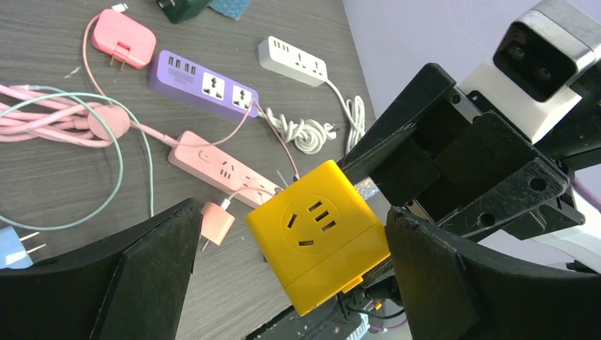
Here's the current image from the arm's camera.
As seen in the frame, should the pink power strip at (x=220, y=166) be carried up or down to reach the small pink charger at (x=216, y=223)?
down
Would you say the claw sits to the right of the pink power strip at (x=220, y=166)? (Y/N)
Y
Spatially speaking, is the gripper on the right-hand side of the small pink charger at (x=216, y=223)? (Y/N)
Y
